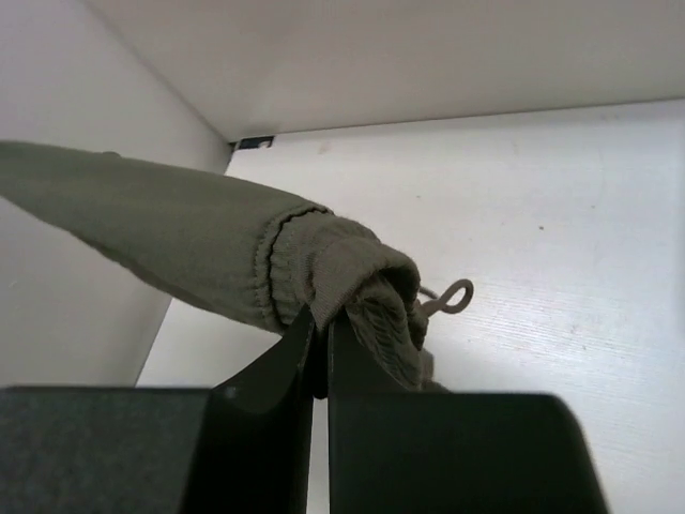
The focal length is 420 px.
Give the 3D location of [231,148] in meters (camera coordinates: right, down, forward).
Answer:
(-0.292, -0.302, 1.097)

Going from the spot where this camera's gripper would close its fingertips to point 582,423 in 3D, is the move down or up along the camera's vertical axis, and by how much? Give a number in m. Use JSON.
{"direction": "down", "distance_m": 0.173}

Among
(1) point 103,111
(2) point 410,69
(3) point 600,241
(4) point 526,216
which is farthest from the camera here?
(1) point 103,111

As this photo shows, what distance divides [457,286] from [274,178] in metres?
0.486

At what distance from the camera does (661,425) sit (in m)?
0.459

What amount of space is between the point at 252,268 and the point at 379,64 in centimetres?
64.1

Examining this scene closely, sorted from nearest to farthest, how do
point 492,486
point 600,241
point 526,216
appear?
point 492,486 → point 600,241 → point 526,216

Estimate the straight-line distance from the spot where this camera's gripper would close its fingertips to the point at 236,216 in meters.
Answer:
0.052

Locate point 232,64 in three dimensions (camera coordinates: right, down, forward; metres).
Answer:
(-0.210, -0.379, 0.793)

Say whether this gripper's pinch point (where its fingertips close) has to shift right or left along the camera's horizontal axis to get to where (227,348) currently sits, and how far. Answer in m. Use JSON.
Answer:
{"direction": "left", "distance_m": 0.211}

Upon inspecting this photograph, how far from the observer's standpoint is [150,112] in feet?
2.926

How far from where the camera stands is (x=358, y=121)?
0.849m

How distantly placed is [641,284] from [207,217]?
55.9 centimetres

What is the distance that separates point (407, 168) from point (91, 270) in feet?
2.101

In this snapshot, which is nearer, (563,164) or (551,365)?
(551,365)

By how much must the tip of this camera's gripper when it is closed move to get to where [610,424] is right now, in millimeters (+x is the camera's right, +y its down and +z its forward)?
(316, 170, 330)

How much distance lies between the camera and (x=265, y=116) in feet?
3.023

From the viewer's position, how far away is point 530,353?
1.797 feet

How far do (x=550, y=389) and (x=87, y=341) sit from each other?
822 mm

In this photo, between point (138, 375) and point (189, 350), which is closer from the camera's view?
point (189, 350)

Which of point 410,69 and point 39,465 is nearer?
point 39,465

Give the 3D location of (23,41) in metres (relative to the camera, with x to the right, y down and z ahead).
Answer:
(-0.527, -0.366, 0.684)

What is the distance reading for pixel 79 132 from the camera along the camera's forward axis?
77.1 cm

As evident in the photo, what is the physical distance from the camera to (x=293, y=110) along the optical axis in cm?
87.5

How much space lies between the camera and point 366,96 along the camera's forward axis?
774mm

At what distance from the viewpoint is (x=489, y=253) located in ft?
2.066

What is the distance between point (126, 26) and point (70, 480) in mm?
955
